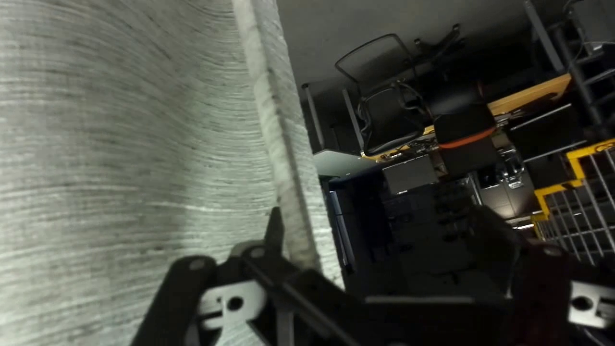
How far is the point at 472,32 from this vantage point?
3.334 m

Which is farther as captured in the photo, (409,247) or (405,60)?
(409,247)

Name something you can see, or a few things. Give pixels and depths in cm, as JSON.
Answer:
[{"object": "yellow railing", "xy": [573, 163], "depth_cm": 320.3}]

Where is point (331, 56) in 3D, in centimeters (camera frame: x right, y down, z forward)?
(19.9, -103.1, 309.7)

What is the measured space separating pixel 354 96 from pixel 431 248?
2.708 m

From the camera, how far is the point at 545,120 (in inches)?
135.97

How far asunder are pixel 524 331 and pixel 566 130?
161.17 inches

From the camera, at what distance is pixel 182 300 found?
0.307 feet

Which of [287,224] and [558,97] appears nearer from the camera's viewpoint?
[287,224]

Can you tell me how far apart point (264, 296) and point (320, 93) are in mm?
3667

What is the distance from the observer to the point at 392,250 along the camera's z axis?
5.391 meters

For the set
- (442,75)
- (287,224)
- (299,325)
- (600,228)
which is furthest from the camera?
(442,75)

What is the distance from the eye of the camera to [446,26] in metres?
3.110

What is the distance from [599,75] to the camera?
365.8cm

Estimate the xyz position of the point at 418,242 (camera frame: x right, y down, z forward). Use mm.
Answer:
(1652, 1044, 5314)

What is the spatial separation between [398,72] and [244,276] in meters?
3.788

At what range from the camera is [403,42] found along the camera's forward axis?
3150mm

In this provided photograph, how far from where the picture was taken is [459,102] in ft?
10.148
